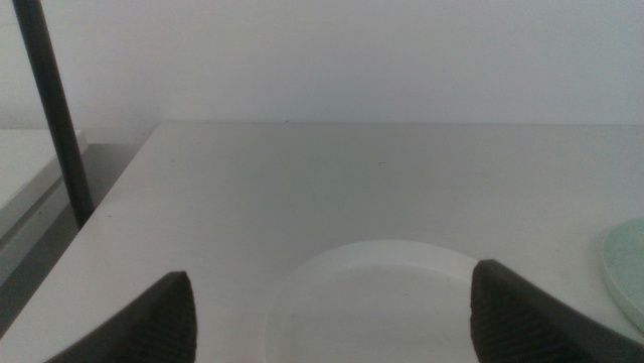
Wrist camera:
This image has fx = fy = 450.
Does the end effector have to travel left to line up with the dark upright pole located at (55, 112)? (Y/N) Y
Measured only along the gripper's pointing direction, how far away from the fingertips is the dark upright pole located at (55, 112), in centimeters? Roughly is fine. around 29 centimeters
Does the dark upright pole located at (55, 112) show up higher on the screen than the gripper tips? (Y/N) Y
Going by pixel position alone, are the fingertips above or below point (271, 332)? above
